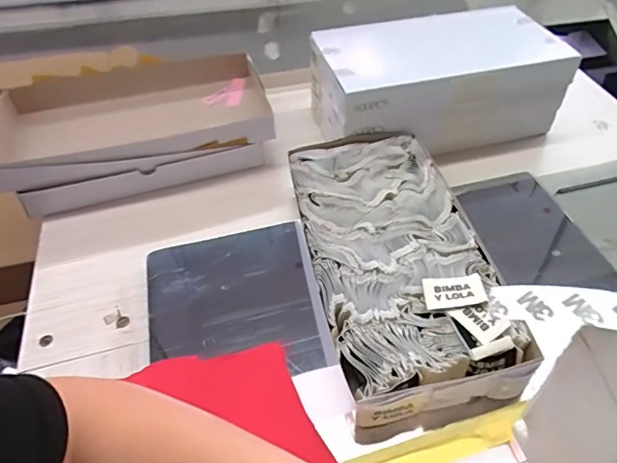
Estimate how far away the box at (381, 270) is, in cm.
47.9
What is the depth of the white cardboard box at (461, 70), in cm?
66.3
